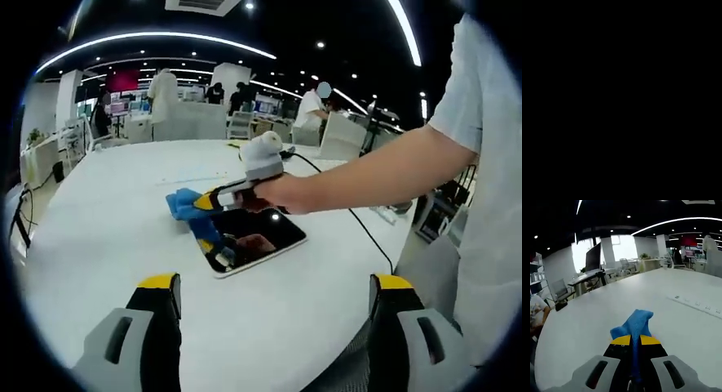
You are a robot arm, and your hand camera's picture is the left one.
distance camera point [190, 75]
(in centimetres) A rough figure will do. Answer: roughly 482 centimetres
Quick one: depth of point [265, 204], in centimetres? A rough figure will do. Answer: roughly 33 centimetres
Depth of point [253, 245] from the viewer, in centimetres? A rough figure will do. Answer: roughly 33 centimetres
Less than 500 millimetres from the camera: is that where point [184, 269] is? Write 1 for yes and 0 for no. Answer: 1
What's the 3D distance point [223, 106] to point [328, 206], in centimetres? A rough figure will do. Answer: roughly 119 centimetres
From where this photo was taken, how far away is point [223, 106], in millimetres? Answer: roughly 1118 millimetres
